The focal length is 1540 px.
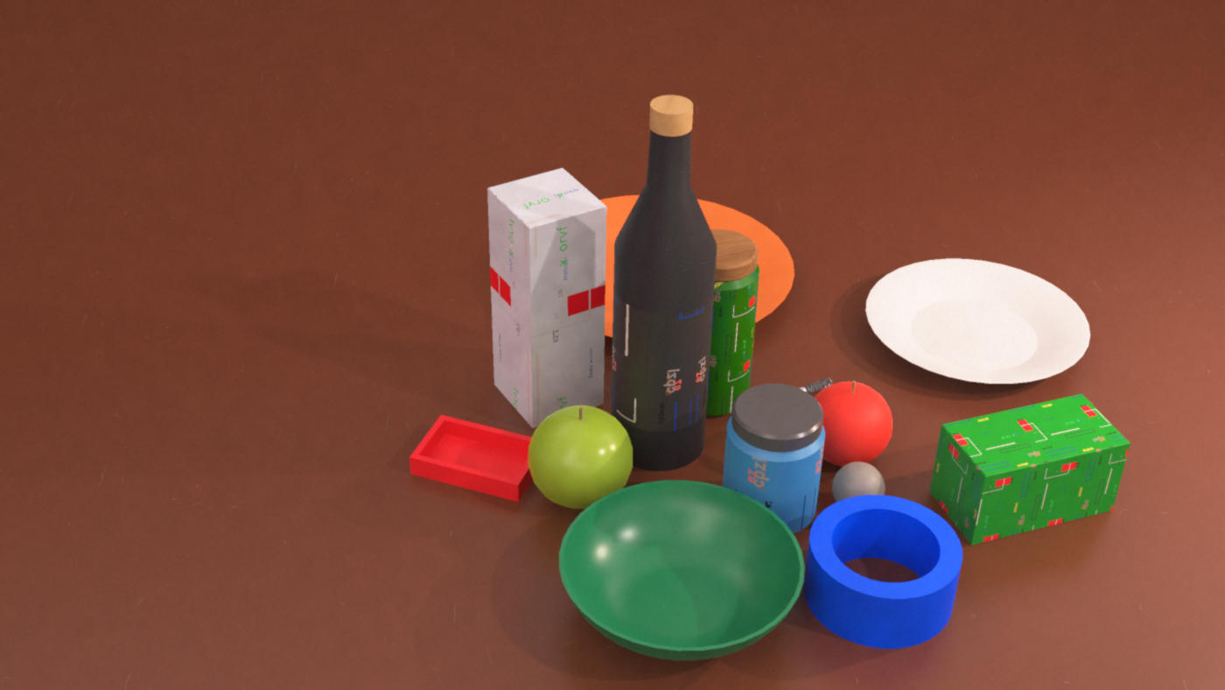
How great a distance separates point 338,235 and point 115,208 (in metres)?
0.23

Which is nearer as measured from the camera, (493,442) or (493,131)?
(493,442)

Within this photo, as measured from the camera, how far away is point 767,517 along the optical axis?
1114 mm

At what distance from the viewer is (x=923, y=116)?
5.664ft

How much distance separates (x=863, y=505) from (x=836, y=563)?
0.07 metres

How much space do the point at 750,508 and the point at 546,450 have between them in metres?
0.16

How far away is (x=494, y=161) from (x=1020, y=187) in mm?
549

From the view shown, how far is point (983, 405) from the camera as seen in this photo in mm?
1294

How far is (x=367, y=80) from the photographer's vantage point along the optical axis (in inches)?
70.05

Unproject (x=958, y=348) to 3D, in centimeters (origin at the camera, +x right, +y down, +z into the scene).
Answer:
(30.4, 0.3, 135.5)

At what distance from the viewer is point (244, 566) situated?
44.21 inches

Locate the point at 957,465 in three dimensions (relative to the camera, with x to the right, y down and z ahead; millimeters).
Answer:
(258, 90, 1151)

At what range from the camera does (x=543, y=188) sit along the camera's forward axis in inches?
47.07

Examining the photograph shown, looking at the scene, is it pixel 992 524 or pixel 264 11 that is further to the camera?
pixel 264 11

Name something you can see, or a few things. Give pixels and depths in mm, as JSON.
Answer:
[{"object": "box", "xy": [548, 293], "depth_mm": 1191}, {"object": "ball", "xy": [857, 482], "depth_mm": 1156}]

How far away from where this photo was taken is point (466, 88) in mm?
1767

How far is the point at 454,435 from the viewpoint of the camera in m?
1.25
